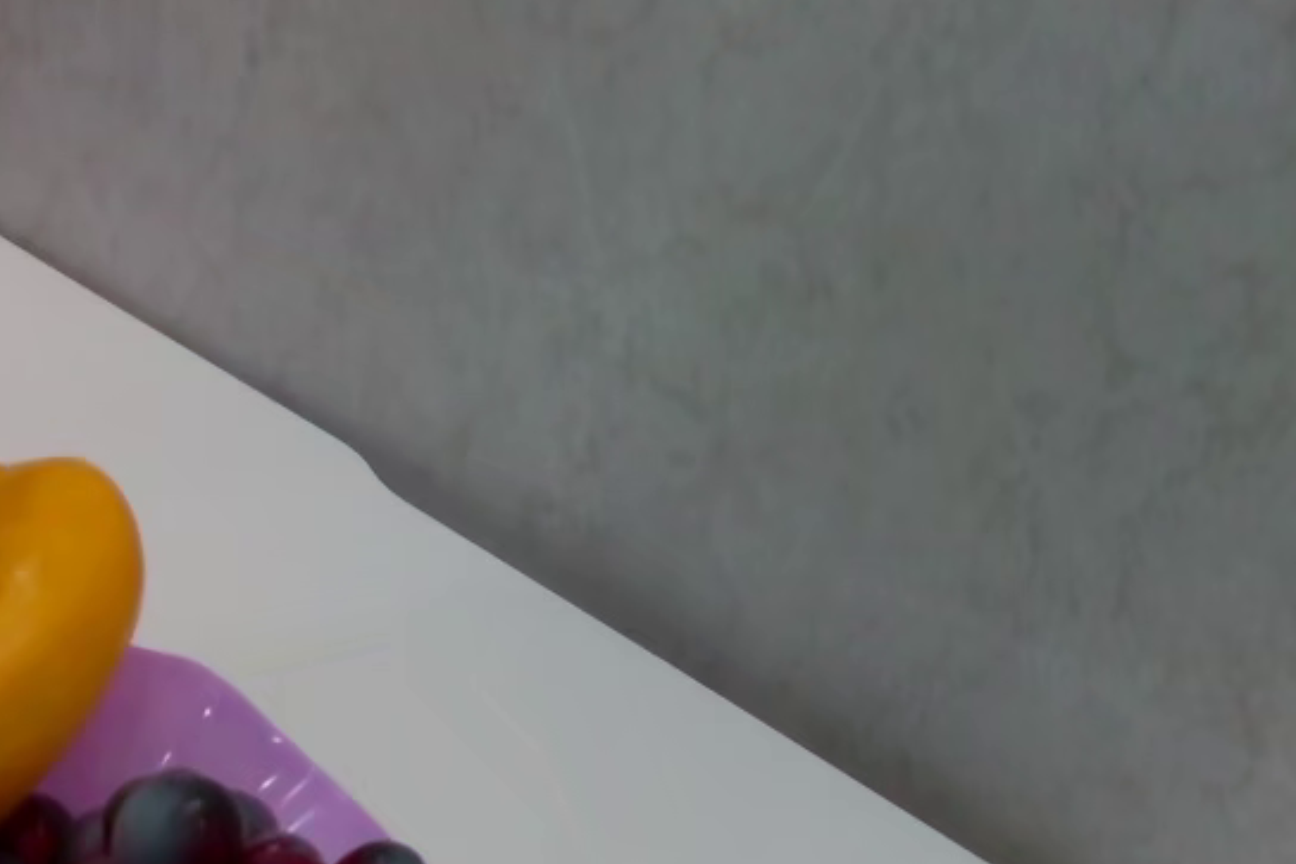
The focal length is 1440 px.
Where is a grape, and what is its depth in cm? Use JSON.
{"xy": [175, 841], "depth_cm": 21.0}
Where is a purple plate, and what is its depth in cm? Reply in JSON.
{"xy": [167, 712], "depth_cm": 30.7}
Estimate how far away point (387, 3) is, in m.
0.727
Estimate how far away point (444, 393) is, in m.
0.711
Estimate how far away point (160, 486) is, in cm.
57.6
